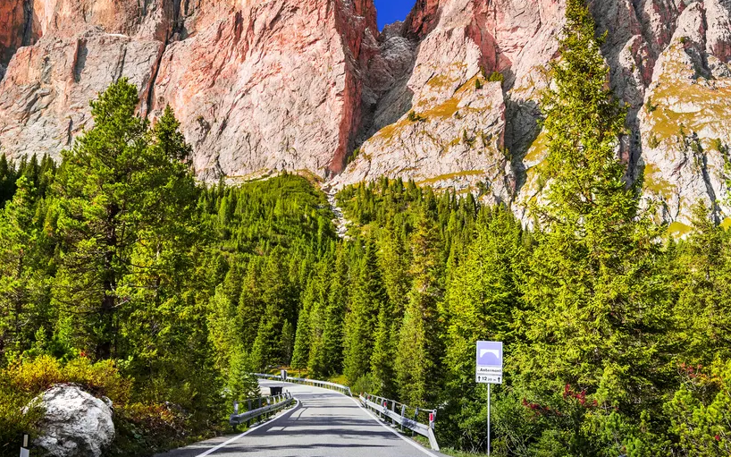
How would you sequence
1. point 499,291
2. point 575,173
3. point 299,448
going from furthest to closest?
1. point 499,291
2. point 575,173
3. point 299,448

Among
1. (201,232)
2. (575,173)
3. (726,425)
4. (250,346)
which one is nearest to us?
(726,425)

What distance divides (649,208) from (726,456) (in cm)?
832

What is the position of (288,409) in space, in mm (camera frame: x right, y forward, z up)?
(-4895, 35319, -11160)

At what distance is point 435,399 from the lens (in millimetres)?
28497

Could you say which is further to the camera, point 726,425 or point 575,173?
point 575,173

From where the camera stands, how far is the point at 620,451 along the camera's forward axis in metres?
13.5

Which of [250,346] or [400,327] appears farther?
[250,346]

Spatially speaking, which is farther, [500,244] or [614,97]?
[500,244]

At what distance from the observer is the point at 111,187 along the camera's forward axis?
17.7m

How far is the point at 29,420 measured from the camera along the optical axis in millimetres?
10720

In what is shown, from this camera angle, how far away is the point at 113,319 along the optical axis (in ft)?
59.7

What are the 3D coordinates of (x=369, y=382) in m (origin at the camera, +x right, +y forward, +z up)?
(0.19, 48.12, -12.79)

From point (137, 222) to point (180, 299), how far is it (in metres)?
3.31

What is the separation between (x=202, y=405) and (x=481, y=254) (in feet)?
62.4

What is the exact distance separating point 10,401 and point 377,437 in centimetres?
1186

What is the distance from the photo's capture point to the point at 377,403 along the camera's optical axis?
123ft

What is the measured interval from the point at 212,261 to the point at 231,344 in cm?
1604

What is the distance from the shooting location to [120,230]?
61.7 feet

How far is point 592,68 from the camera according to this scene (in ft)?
62.3

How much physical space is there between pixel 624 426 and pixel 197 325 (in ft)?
48.4

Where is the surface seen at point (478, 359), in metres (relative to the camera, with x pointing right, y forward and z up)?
(3.48, 18.29, -4.05)

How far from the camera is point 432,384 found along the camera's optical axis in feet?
98.3
